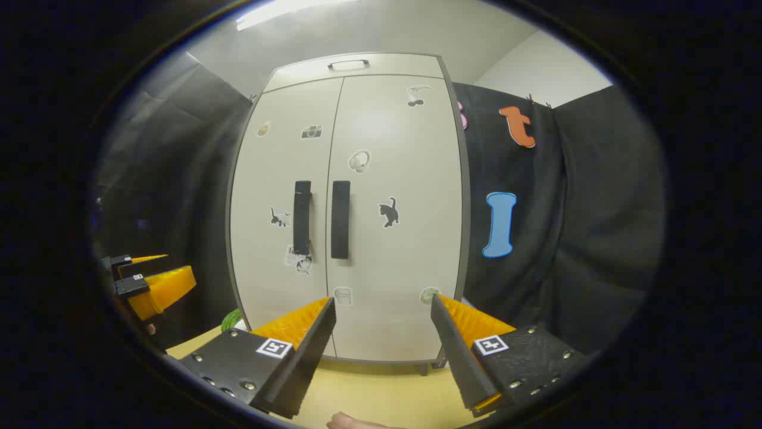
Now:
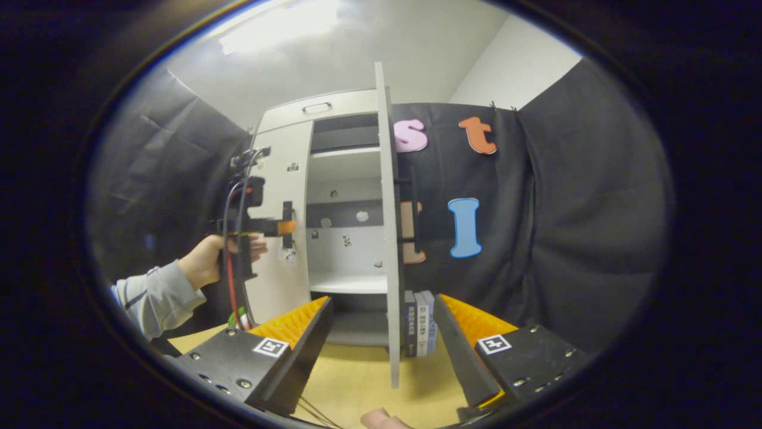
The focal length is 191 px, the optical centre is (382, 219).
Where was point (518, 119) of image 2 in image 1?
[554, 117]
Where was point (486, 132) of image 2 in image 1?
[525, 124]
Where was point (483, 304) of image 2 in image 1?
[500, 307]
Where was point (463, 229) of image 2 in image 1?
[498, 226]
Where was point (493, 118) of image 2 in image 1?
[530, 111]
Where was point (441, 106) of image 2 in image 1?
[478, 89]
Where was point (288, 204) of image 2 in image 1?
[304, 185]
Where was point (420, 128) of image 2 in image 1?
[459, 109]
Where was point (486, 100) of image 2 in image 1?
[520, 91]
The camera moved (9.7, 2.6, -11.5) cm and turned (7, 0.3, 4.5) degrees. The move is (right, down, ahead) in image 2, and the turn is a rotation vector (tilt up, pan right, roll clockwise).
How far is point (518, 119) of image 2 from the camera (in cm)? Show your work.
In image 1: (554, 117)
Lens distortion: too large to triangulate
Depth: about 73.5 cm
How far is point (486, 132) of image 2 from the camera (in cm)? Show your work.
In image 1: (525, 124)
Lens distortion: too large to triangulate
Depth: about 75.9 cm
